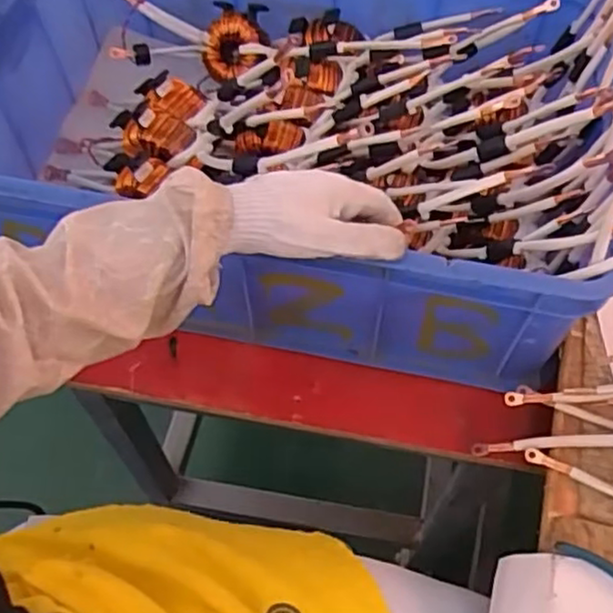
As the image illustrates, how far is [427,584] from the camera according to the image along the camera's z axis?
0.58 metres

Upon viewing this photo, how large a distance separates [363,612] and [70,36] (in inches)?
26.80

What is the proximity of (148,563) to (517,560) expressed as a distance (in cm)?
27.7

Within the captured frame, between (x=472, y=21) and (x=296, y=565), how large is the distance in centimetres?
56.9

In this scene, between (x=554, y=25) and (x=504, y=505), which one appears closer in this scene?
(x=554, y=25)

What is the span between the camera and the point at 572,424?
23.34 inches

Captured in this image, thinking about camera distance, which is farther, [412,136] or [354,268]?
[412,136]

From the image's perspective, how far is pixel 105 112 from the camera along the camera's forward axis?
0.82 m

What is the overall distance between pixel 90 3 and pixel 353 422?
575mm

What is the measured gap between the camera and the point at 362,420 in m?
0.65

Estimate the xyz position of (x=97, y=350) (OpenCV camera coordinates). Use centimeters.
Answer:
(-13.7, 2.9, 46.7)

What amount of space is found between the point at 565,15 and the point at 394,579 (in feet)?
1.94

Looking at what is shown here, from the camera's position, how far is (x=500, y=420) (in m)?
0.62

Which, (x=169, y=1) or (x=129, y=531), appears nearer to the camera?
(x=129, y=531)

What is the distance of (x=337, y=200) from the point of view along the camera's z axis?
487mm

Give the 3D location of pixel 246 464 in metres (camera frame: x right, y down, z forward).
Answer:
(-0.117, 0.312, 1.382)

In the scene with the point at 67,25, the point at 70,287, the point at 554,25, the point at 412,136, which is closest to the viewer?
the point at 70,287

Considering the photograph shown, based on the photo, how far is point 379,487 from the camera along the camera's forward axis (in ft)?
4.23

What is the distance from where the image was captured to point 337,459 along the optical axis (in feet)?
4.39

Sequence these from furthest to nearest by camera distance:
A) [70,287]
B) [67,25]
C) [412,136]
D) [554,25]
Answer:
[67,25]
[554,25]
[412,136]
[70,287]

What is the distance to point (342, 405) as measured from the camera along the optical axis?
2.150ft

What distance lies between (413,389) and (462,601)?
190 mm

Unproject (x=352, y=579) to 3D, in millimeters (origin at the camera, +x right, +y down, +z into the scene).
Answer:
(37, 212, 536)
